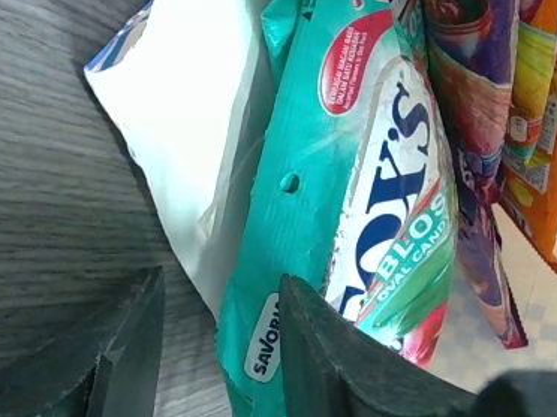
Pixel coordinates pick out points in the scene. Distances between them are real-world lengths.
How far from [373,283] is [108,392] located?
0.335 feet

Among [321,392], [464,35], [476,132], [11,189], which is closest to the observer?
[321,392]

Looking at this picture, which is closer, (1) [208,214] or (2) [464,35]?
(1) [208,214]

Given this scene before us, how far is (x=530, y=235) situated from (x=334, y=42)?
22.9 centimetres

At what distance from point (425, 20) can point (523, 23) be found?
0.114ft

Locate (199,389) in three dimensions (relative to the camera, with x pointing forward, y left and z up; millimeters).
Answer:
(182, 25, -57)

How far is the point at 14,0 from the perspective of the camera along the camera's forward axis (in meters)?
0.100

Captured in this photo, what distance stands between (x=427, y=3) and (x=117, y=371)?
0.186 m

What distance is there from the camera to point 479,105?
0.229 m

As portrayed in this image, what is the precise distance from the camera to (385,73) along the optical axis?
0.163m

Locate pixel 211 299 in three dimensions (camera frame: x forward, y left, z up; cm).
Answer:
(17.3, 2.0, -2.7)

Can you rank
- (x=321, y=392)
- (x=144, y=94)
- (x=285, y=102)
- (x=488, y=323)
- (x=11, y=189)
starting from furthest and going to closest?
(x=488, y=323), (x=285, y=102), (x=144, y=94), (x=11, y=189), (x=321, y=392)

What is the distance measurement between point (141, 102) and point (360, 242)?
0.069m

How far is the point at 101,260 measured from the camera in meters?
0.131

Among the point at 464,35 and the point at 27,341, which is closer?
the point at 27,341

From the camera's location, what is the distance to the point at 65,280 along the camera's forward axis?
12.2 cm

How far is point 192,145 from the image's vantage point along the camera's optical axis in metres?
0.150

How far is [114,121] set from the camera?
0.123 m

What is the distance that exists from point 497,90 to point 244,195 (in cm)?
10.7

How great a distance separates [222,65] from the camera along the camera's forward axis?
0.500ft

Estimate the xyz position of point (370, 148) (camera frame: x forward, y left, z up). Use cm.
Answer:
(16.0, -2.4, 1.6)

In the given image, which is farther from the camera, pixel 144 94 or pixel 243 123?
pixel 243 123

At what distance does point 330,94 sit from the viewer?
154mm
